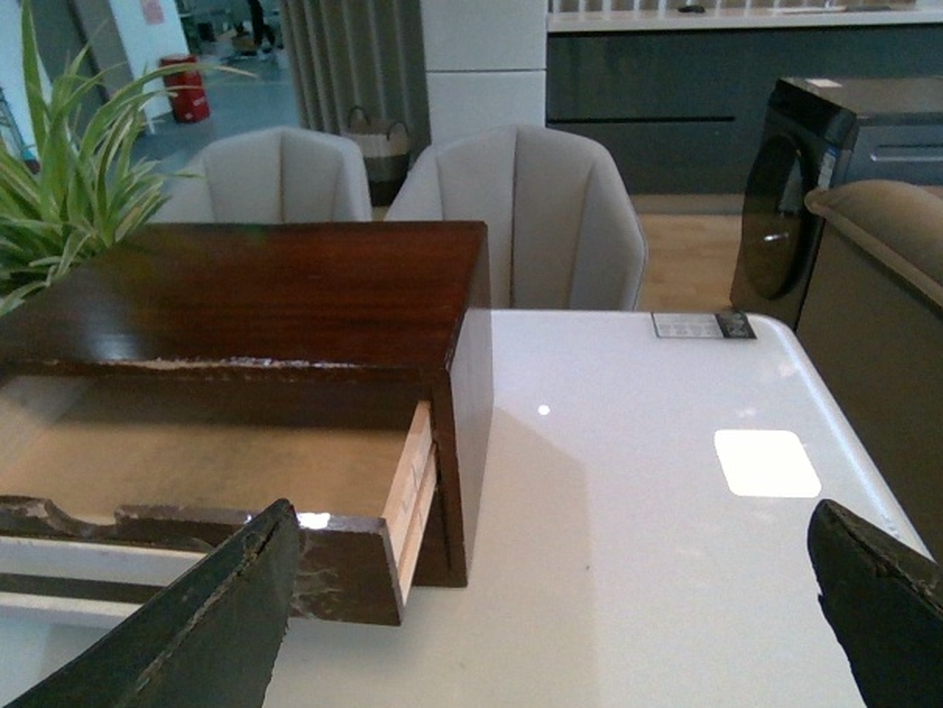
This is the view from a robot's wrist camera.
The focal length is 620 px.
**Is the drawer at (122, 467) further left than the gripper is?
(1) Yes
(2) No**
1

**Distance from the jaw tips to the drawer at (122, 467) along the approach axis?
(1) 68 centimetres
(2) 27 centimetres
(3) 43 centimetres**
2

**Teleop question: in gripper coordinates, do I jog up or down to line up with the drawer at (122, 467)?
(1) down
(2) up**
1

